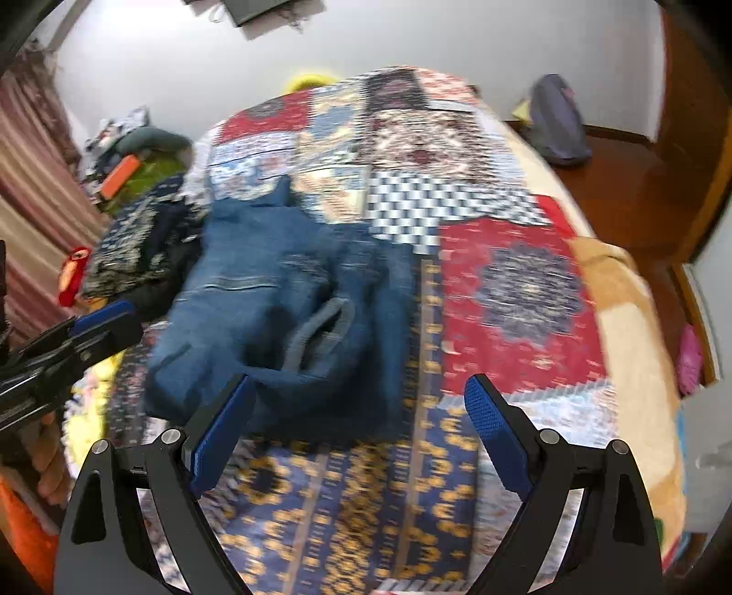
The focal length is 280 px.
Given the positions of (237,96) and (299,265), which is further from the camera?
(237,96)

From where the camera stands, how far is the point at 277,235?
264mm

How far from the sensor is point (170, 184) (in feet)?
1.426

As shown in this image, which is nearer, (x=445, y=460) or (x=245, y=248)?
(x=445, y=460)

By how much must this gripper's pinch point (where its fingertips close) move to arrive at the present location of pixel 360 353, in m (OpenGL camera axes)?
(0.002, -0.001, -0.077)

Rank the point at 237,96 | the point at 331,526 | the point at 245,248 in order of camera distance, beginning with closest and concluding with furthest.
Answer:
1. the point at 331,526
2. the point at 245,248
3. the point at 237,96

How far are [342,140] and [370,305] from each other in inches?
15.17

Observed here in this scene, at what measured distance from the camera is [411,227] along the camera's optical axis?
325 mm

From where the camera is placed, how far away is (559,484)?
45 mm

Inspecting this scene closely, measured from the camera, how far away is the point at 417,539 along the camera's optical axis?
5.41 inches

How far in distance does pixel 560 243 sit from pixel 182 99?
1.821 metres

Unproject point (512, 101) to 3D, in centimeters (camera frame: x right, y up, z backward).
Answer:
(79.1, 102.1, -99.4)

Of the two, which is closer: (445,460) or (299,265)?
(445,460)

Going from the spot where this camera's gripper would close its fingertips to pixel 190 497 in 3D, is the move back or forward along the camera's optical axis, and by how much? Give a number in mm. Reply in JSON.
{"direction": "back", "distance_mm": 83}

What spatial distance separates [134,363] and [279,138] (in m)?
0.555

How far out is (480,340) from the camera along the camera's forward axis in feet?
0.767

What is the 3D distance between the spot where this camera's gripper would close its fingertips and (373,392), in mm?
81

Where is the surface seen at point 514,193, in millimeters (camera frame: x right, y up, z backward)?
(231, 159, -344)

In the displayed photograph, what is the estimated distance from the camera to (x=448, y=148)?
0.411m

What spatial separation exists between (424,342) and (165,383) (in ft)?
0.737

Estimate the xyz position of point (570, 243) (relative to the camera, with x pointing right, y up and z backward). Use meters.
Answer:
(0.236, 0.066, -0.241)

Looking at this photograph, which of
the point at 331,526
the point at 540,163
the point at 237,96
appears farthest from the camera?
the point at 237,96

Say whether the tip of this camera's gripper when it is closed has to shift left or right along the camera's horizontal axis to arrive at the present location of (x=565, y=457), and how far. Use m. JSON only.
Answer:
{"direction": "right", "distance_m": 0.057}

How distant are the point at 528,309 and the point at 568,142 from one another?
4.010 ft

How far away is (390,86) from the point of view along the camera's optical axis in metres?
0.500

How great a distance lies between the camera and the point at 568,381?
17.9cm

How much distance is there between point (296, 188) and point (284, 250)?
17.5cm
